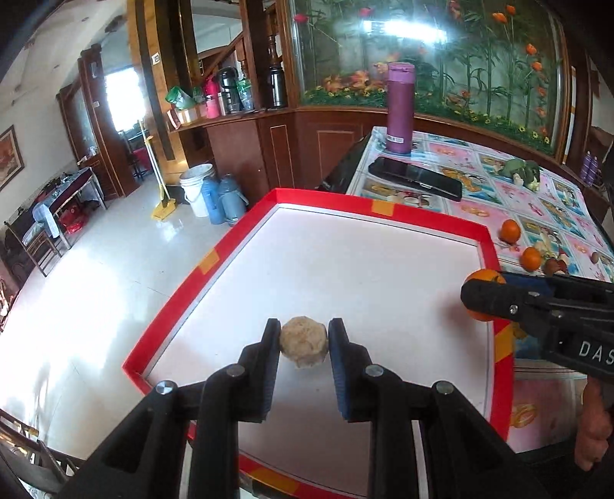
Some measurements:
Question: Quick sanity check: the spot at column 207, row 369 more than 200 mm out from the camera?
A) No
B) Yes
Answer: A) No

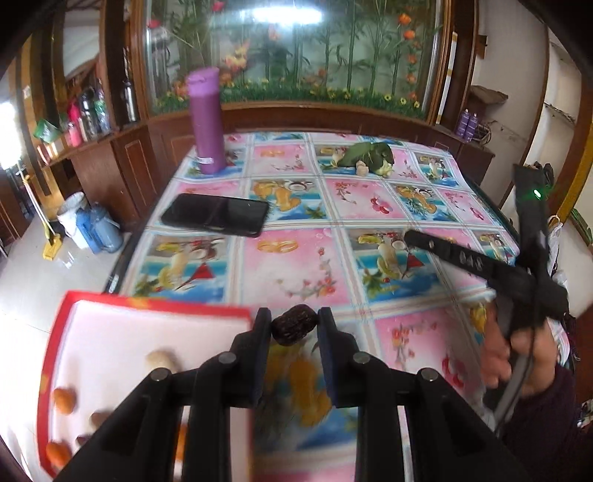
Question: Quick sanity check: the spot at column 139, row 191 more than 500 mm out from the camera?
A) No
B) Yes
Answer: B) Yes

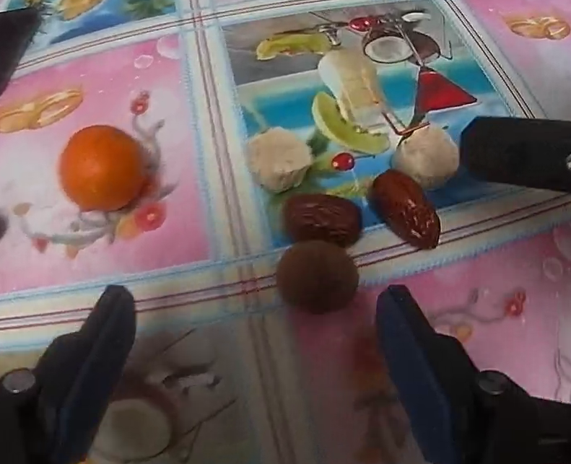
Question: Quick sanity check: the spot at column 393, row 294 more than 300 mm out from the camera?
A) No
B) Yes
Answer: A) No

